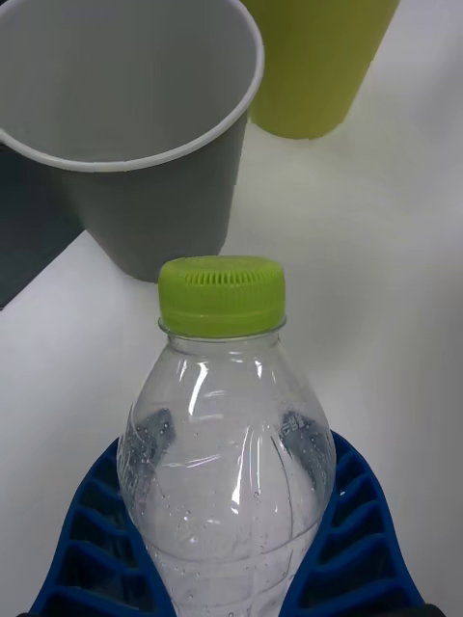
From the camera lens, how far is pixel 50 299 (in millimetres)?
445

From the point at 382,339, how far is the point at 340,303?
0.063 m

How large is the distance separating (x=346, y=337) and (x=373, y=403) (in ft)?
0.253

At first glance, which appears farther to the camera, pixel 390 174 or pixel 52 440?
pixel 390 174

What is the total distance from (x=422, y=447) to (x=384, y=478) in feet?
0.176

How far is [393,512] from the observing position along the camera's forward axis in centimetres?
37.1

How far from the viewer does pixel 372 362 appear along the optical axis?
0.425m

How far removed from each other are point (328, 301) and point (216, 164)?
0.761 ft

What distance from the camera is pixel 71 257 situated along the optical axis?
18.31 inches

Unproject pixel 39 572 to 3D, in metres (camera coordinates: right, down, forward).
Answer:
(-0.179, 0.245, 0.352)

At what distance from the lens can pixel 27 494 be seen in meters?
0.374

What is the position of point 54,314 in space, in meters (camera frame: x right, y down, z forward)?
(-0.204, 0.005, 0.440)

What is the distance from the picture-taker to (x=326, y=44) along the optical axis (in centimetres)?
40.0

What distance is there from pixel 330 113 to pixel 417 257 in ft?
0.736

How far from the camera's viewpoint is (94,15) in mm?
328

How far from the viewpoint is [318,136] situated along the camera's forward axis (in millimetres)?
538

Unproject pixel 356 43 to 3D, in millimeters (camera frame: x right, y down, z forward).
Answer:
(138, -290, 409)

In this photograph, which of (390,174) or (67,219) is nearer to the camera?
(67,219)

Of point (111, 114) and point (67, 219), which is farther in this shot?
point (67, 219)

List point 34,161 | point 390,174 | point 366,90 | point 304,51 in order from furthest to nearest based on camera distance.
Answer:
point 366,90 → point 390,174 → point 304,51 → point 34,161

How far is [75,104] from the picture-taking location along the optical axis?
37.1 centimetres

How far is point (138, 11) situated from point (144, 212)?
195mm

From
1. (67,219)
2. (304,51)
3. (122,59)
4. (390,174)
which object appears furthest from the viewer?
(390,174)
